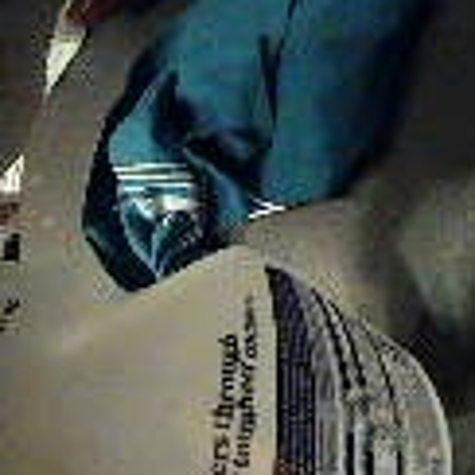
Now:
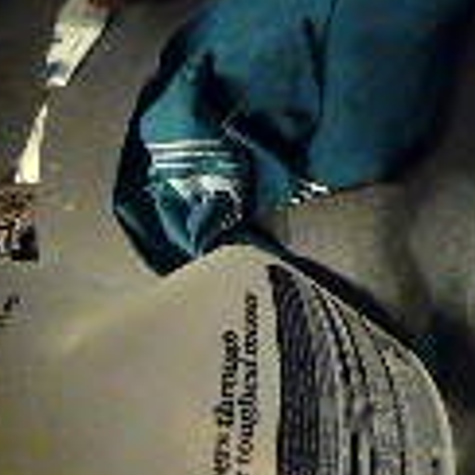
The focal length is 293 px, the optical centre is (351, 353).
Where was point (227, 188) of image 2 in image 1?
[186, 208]
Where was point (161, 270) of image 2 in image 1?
[131, 285]
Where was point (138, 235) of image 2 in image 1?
[106, 254]
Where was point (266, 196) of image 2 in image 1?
[223, 215]
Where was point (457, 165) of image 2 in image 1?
[408, 177]
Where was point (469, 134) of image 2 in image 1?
[420, 145]
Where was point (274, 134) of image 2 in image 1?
[228, 155]
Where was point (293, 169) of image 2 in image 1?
[247, 188]
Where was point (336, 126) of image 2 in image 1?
[288, 144]
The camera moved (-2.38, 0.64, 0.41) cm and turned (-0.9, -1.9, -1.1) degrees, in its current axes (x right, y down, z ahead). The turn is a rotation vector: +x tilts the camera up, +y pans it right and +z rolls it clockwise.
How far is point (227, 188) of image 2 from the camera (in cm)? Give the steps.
Same point in image 1: (186, 208)
Lens distortion: too large to triangulate
Estimated depth ≈ 18.6 cm
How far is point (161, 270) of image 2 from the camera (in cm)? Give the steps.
Same point in image 1: (131, 285)
Lens distortion: too large to triangulate
Estimated depth ≈ 20.0 cm
